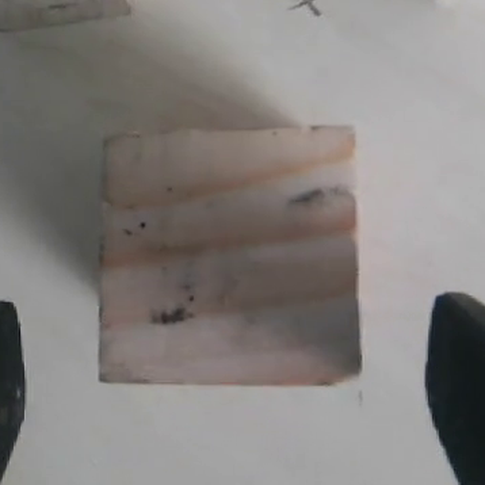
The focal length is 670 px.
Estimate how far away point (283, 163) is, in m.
0.129
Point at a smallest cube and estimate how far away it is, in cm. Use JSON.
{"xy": [229, 248], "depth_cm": 12.8}
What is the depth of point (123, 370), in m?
0.128
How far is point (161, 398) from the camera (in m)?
0.176
